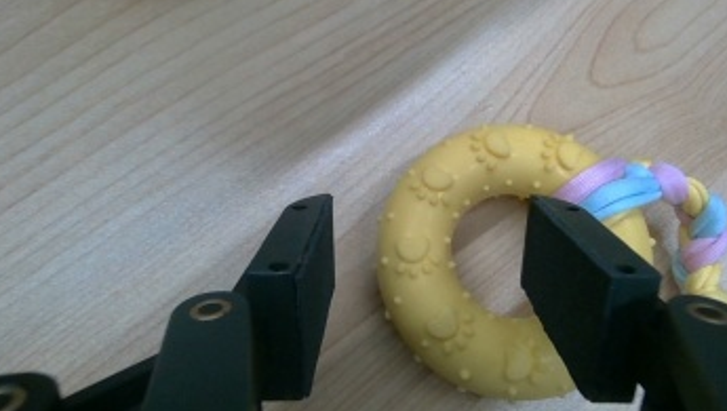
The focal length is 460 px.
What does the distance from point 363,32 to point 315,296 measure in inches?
3.83

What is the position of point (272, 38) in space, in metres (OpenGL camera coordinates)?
(-0.028, 0.053, -0.146)

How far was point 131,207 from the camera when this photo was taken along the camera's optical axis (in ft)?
0.43

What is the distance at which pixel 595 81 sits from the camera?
0.14m

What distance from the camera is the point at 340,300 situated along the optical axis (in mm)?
124

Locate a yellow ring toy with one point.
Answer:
(487, 258)

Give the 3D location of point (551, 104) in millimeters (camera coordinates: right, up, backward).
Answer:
(59, 32, -141)

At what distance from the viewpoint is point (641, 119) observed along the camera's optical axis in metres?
0.14

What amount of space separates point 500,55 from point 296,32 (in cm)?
6.6

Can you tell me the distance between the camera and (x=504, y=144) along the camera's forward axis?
11.4cm

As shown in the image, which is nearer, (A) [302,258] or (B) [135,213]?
(A) [302,258]

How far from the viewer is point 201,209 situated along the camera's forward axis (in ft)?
0.43

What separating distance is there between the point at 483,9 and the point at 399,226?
8.7cm

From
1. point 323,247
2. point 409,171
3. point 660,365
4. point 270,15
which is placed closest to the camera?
point 660,365

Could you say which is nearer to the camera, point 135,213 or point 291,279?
point 291,279

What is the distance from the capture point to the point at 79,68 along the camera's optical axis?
0.14 metres

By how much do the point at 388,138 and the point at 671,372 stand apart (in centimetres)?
9.5

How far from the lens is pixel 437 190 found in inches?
4.42
